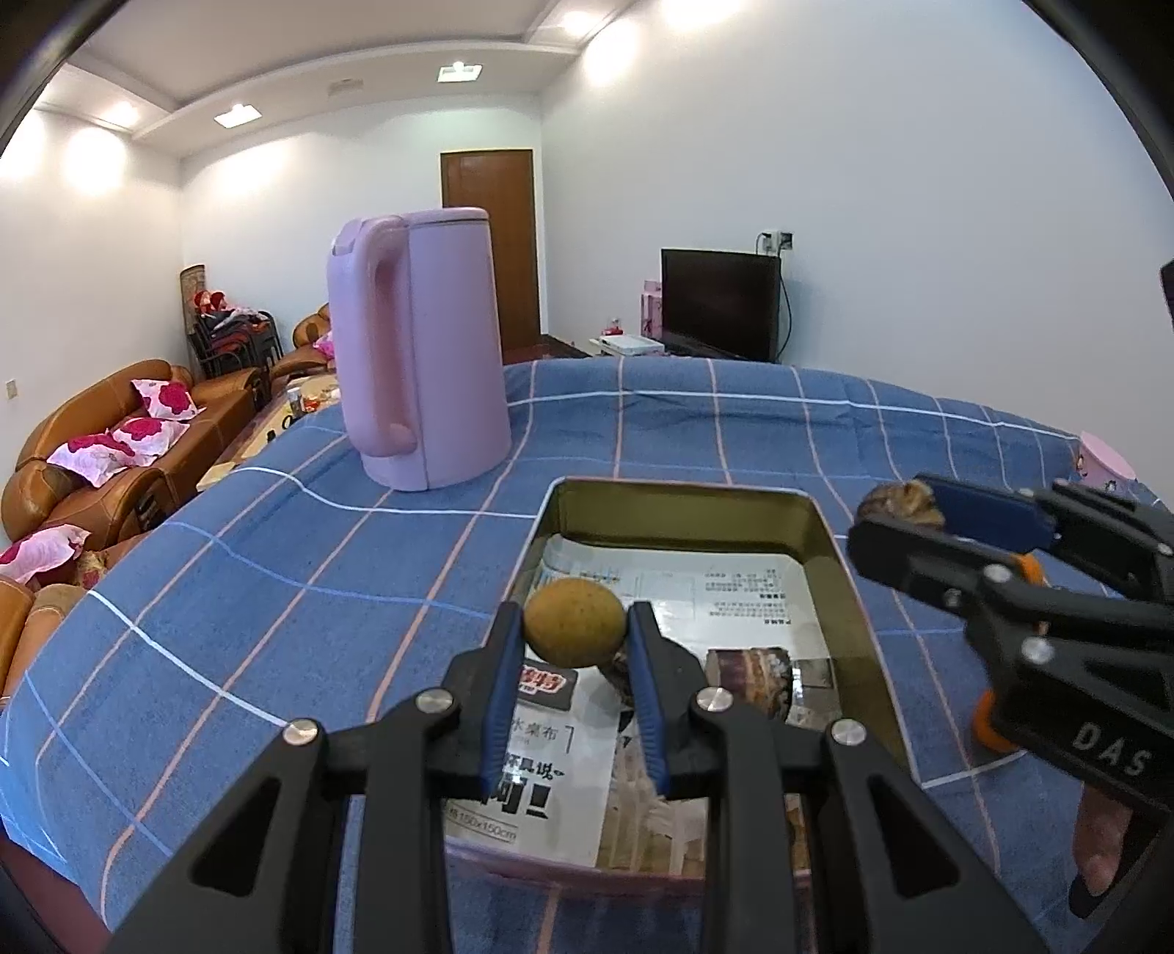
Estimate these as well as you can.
dist the tall lilac kettle at (413, 296) to the dark television at (719, 299), in metres? Digits only. 1.706
The small yellow-green fruit at (577, 624) — how wide is it in reality, in metres? Digits only. 0.026
which one is more distant the tall lilac kettle at (413, 296) or the dark television at (719, 299) dark television
